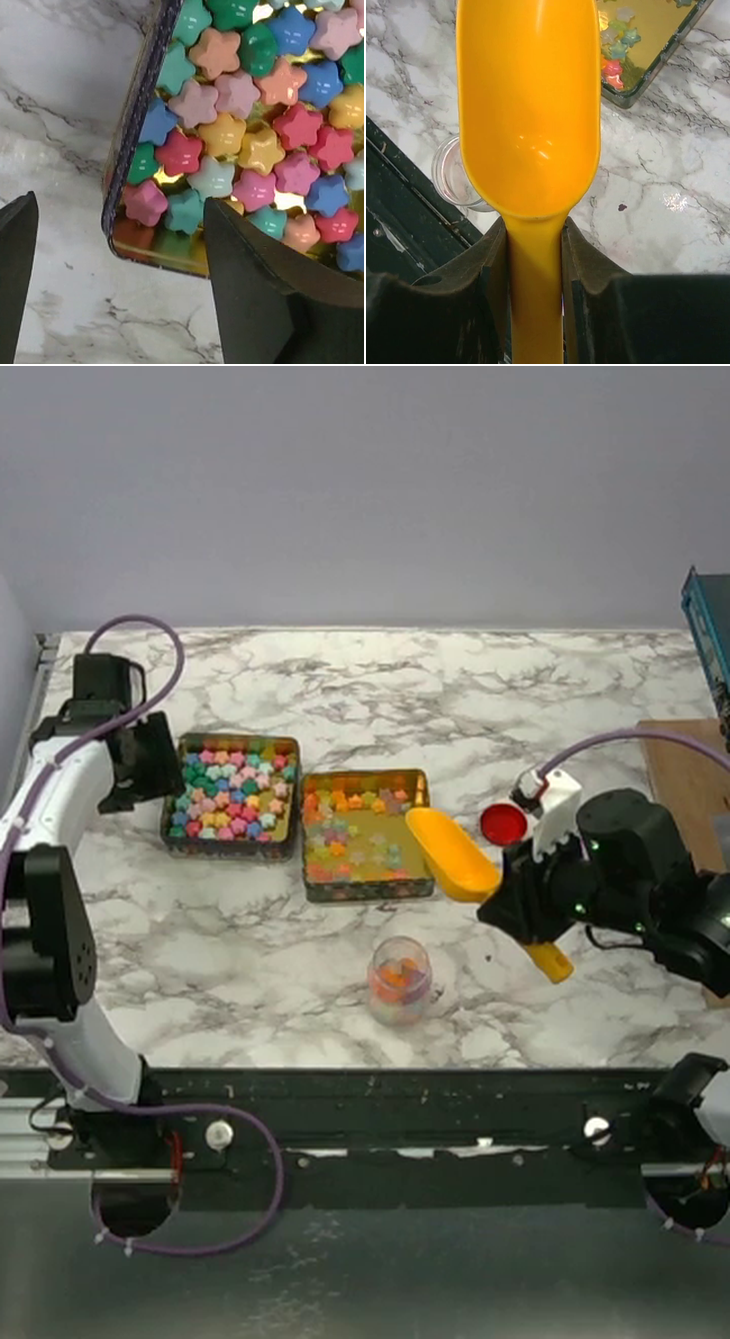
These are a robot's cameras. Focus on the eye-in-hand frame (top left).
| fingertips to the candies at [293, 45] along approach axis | 8.6 centimeters |
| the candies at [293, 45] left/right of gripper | Right |
